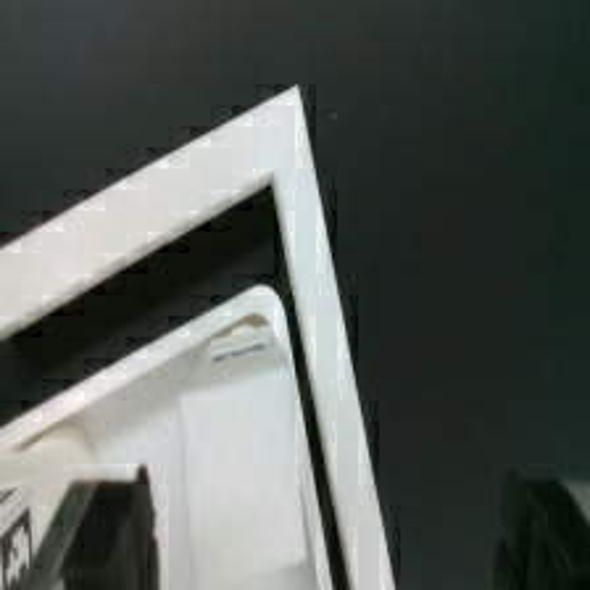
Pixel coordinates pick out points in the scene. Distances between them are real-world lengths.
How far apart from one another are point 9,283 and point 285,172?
13.9cm

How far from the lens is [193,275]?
0.238 metres

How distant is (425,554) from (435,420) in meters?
0.047

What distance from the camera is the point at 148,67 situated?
0.235 m

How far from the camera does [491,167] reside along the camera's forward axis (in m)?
0.261

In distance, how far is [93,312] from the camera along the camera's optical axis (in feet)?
0.759

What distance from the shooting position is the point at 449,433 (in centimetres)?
25.8

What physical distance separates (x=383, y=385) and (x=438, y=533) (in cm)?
6.2

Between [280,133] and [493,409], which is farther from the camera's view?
[493,409]

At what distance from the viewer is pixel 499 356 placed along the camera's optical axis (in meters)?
0.262

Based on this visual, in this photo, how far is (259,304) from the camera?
23.2cm

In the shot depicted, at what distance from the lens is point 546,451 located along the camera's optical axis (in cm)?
26.7

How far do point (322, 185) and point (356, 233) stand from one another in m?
0.026

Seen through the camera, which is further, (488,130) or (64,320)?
(488,130)

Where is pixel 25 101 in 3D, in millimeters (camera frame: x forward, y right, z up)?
(227, -150, 58)

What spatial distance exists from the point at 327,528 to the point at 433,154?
141 millimetres

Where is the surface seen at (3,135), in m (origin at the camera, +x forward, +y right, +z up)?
(0.226, -0.160, 0.047)

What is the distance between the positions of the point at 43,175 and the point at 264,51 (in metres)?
0.128

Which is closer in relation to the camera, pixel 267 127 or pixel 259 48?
pixel 267 127

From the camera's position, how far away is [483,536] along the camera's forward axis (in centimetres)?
26.1

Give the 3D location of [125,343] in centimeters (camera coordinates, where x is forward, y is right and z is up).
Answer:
(23.4, -9.8, -1.7)
